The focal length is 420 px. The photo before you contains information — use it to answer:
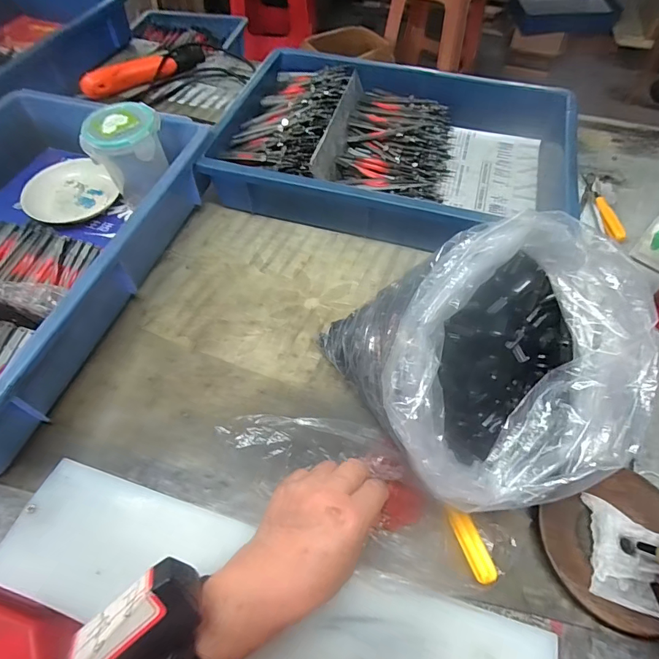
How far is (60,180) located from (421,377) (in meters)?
0.538

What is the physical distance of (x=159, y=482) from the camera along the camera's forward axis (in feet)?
1.163

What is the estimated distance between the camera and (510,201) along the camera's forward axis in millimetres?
548

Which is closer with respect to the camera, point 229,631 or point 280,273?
point 229,631

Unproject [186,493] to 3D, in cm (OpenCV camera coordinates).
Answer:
(-12.0, 13.7, 35.0)

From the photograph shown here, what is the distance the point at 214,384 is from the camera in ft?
1.337

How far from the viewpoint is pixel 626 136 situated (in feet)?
2.113

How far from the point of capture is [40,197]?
51.9cm

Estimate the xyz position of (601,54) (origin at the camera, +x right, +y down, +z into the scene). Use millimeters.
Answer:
(1272, -1286, 1961)

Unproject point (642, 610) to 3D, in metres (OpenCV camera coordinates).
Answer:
(0.225, 0.202, 0.300)

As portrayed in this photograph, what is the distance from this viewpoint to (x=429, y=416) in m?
0.266

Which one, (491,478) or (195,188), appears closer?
(491,478)

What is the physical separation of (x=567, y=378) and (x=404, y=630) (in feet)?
0.688

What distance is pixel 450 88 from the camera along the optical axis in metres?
0.603

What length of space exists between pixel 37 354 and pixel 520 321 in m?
0.382

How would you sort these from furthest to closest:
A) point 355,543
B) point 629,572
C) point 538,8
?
point 538,8 > point 629,572 > point 355,543

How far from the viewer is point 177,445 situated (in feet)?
1.231

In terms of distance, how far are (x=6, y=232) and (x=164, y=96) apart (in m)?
0.356

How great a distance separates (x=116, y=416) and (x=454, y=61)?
1.861 meters

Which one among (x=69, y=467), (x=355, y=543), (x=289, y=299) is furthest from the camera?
(x=289, y=299)

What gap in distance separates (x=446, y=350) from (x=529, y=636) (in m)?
0.205

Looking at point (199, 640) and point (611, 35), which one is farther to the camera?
point (611, 35)

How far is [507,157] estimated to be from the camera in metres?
0.597
